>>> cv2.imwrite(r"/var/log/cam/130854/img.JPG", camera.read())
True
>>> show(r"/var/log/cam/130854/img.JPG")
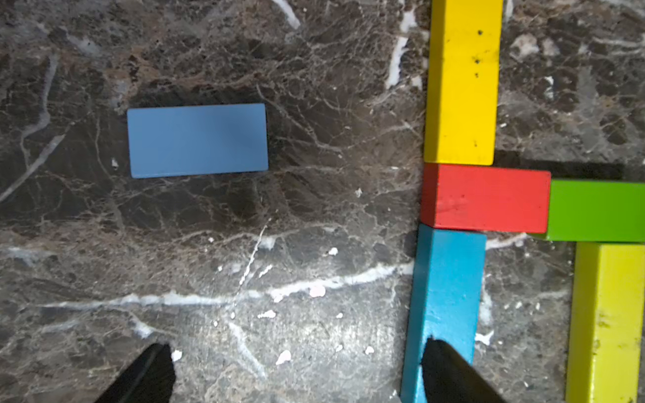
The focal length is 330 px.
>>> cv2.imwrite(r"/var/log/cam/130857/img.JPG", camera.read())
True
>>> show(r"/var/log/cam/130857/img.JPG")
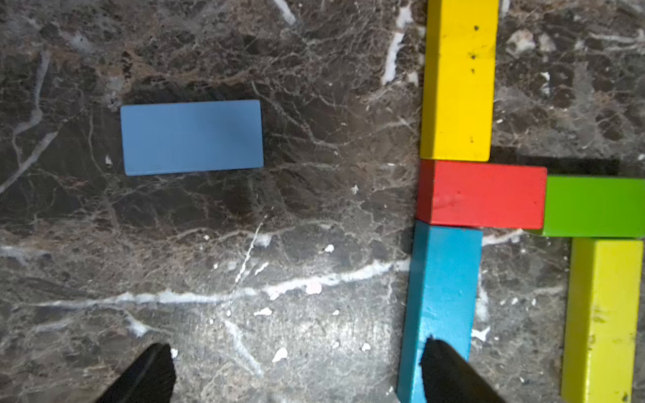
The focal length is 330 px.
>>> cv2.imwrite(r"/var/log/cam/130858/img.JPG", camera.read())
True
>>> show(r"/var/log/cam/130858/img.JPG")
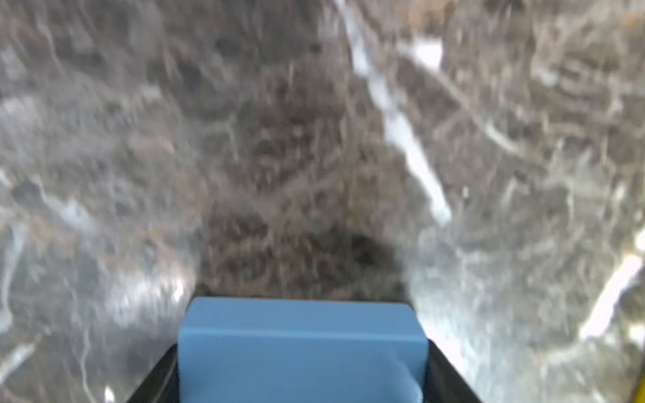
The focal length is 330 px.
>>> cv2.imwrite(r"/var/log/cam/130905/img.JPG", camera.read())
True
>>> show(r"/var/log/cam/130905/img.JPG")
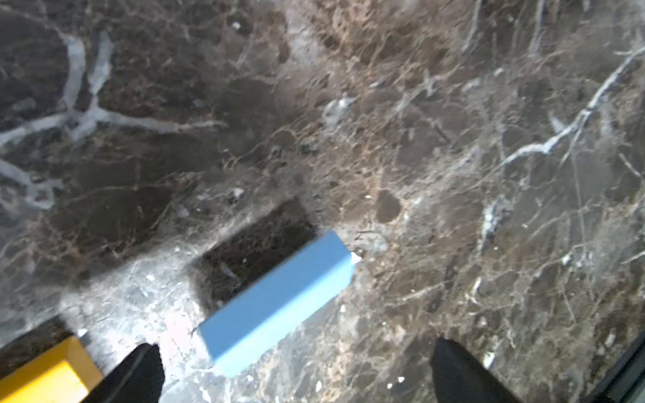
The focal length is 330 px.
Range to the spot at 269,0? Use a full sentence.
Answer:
The z-distance from the camera to the spot at 269,0 is 12.2 cm.
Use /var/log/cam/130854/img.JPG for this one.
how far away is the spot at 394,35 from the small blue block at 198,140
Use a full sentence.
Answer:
The actual distance between the small blue block at 198,140 and the spot at 394,35 is close to 11.0 cm.
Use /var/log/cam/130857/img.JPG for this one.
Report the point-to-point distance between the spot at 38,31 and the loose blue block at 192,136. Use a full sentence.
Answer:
The estimated distance from the loose blue block at 192,136 to the spot at 38,31 is 8.4 cm.
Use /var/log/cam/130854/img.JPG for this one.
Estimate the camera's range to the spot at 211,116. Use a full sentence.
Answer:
Looking through the camera, the spot at 211,116 is about 14.2 cm away.
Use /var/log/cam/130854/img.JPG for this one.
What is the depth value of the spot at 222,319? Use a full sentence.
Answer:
Measured from the camera, the spot at 222,319 is 16.9 cm away.
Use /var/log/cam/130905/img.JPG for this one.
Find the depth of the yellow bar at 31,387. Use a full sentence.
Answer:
From where the picture was taken, the yellow bar at 31,387 is about 9.7 cm away.
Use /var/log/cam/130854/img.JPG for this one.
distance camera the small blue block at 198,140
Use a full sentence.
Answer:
Seen from the camera, the small blue block at 198,140 lies at a depth of 14.3 cm.
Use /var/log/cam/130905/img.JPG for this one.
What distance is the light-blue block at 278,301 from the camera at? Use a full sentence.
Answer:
Along the camera's viewing axis, the light-blue block at 278,301 is 12.0 cm out.
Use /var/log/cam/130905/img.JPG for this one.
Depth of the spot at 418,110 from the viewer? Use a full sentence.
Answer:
The camera depth at the spot at 418,110 is 16.9 cm.
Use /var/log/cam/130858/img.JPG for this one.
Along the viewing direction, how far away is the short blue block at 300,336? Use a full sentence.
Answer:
The camera is separated from the short blue block at 300,336 by 8.3 cm.
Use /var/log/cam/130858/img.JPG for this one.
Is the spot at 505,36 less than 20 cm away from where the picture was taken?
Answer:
yes
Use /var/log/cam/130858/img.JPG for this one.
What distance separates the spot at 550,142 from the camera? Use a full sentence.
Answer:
Along the camera's viewing axis, the spot at 550,142 is 9.1 cm out.
